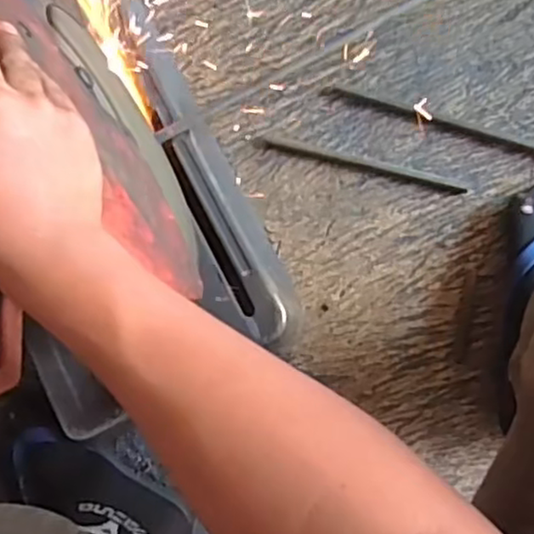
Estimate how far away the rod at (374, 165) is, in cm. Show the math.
Opposite edges: (254, 139), (469, 189)
Physical span ≈ 23.5 cm
Apparent span = sqrt((469 - 254)^2 + (189 - 139)^2) = 221 px
Focal length ≈ 670 px
Depth = focal length * physical span / apparent span = 670 * 23.5 / 221 = 71.2 cm
